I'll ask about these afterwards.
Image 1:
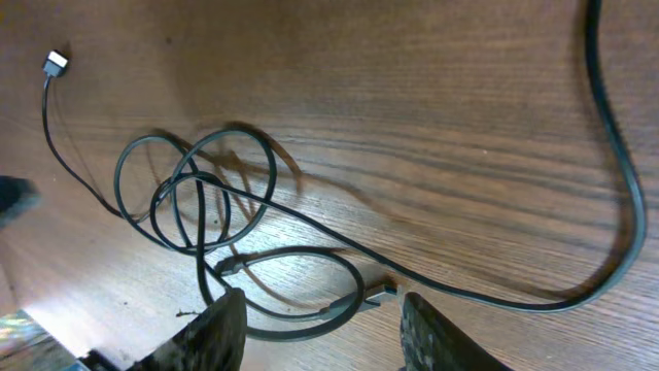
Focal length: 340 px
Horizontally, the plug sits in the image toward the left.
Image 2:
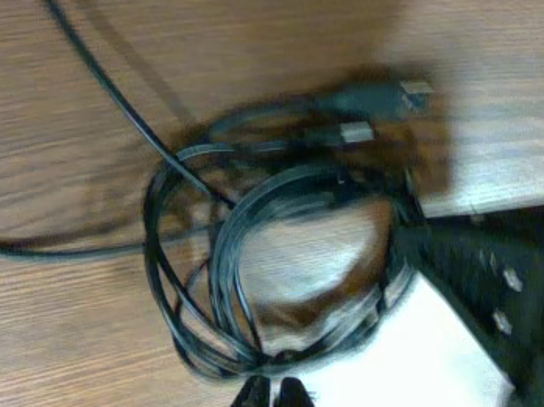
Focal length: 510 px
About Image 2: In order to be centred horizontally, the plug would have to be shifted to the left.
